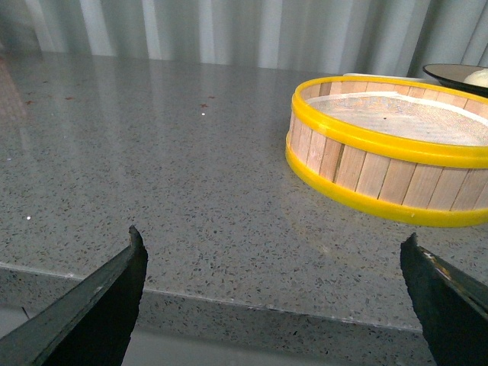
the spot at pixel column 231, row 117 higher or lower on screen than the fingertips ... higher
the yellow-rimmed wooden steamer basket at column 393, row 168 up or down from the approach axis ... down
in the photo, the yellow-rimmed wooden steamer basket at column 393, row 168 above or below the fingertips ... above
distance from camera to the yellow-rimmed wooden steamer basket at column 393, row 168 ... 0.222m
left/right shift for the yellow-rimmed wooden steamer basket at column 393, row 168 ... 0.101m to the right
